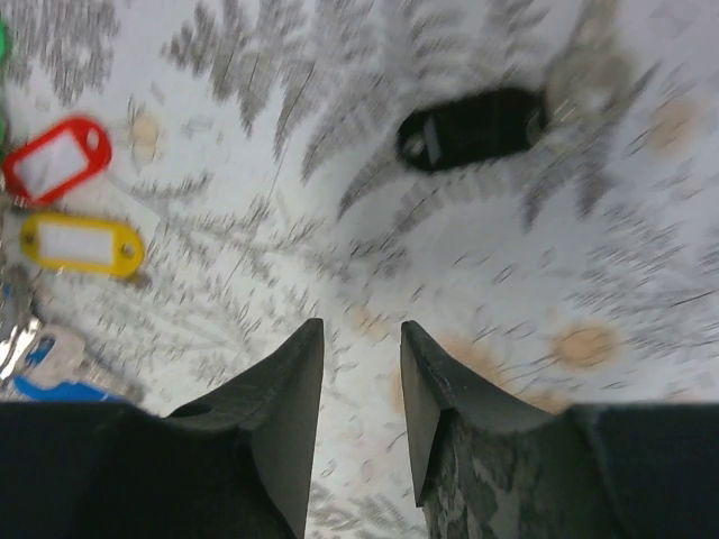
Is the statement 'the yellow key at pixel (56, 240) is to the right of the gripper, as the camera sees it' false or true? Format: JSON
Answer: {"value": "false"}
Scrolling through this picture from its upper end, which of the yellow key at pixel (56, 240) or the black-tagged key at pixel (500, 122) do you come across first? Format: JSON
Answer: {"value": "the black-tagged key"}
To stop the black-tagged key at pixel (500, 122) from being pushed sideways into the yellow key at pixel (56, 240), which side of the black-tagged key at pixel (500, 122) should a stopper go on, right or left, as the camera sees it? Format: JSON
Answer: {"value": "left"}
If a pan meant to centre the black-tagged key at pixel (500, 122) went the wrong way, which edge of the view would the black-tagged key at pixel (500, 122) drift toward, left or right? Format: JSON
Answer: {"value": "right"}
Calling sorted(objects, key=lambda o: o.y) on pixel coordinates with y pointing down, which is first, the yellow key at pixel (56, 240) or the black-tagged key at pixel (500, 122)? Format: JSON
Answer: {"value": "the black-tagged key"}
